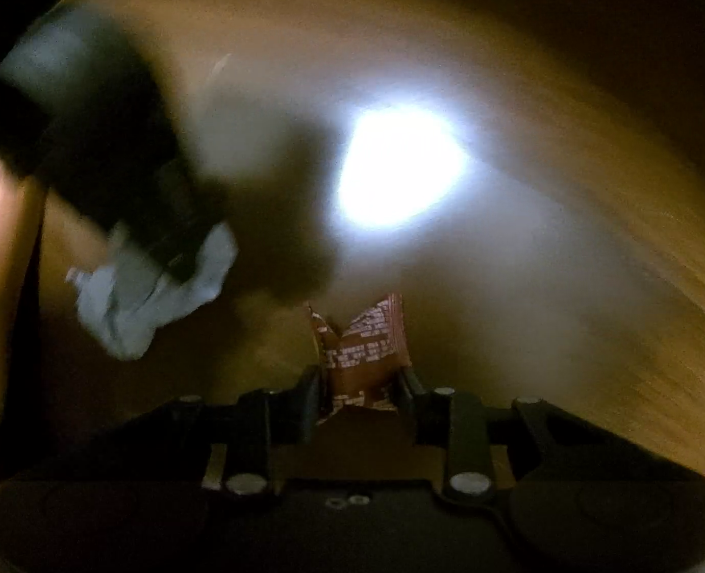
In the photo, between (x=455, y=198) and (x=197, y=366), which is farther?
(x=197, y=366)

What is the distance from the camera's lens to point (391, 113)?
0.616 feet

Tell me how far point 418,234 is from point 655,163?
0.156m

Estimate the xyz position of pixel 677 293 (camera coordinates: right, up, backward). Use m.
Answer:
(0.195, -0.004, -0.167)

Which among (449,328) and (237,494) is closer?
(237,494)

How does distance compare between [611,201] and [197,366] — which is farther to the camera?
[197,366]

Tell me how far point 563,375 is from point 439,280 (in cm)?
8.8

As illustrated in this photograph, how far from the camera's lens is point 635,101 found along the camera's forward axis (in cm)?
16.3

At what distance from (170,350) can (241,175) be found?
0.388 ft

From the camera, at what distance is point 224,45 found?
201 millimetres

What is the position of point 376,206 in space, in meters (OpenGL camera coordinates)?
(0.012, 0.041, -0.193)

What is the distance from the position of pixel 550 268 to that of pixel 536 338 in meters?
0.037

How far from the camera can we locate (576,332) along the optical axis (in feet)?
0.586

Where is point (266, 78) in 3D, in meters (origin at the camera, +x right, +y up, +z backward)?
(-0.052, 0.123, -0.198)

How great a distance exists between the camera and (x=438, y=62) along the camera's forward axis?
0.595 feet

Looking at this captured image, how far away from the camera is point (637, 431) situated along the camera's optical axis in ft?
0.572

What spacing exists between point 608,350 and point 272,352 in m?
0.192

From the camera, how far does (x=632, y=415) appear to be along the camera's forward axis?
6.88 inches

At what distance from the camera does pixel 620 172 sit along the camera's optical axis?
16.9 centimetres

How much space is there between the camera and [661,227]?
166mm
